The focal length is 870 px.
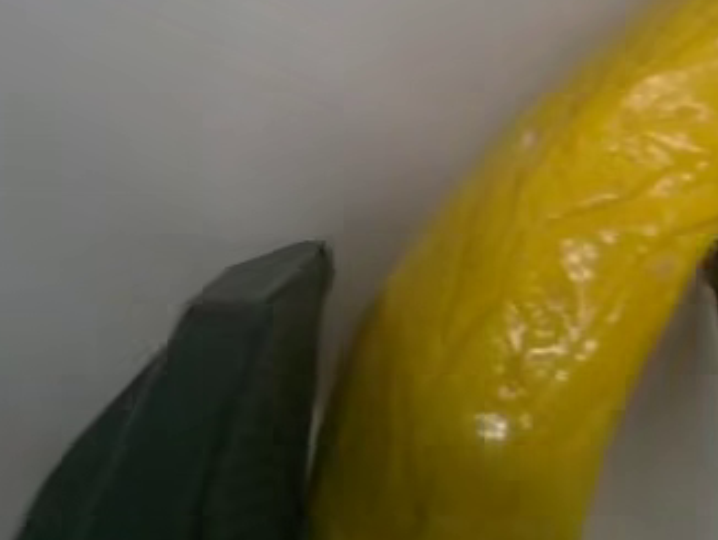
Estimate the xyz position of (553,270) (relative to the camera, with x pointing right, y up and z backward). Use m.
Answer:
(0.017, 0.000, -0.074)

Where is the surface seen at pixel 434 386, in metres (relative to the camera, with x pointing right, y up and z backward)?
(0.007, -0.010, -0.074)

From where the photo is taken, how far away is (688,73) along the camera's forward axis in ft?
0.251

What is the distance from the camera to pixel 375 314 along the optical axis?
8.4 cm

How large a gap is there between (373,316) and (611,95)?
0.031 meters

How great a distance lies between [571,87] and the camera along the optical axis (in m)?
0.083

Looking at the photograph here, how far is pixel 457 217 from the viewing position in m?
0.081

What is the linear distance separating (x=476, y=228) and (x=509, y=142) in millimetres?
11

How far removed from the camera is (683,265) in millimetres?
78

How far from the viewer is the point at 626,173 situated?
0.076 meters

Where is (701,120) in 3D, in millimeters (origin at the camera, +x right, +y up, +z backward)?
(32, 14, -77)

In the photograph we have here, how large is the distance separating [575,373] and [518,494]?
0.011 meters

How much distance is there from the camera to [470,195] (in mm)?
82

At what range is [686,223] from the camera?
0.251 feet

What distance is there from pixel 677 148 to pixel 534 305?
20 mm

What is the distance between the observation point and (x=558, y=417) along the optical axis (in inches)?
2.90
